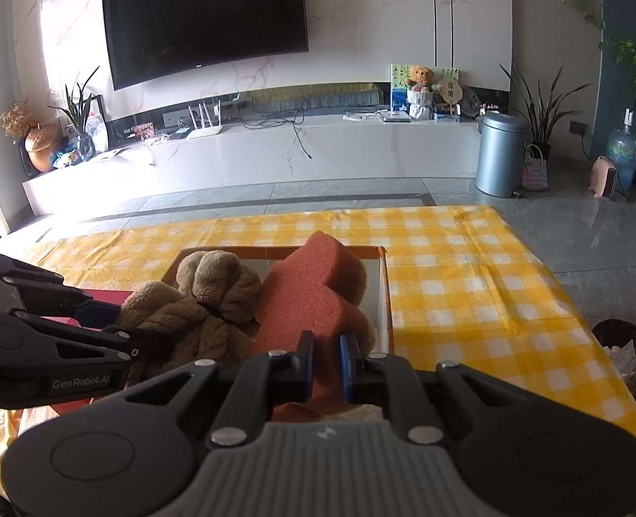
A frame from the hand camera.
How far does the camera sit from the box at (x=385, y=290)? I'd say 27cm.
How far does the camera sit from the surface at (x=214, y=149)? I'd say 164cm.
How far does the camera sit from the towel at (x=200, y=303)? I'd say 22cm.
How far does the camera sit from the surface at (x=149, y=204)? I'd say 171cm.
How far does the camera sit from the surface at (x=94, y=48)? I'd say 142cm.
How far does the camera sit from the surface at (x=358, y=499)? I'd say 4cm.
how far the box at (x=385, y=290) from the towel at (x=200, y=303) They're about 14cm apart.
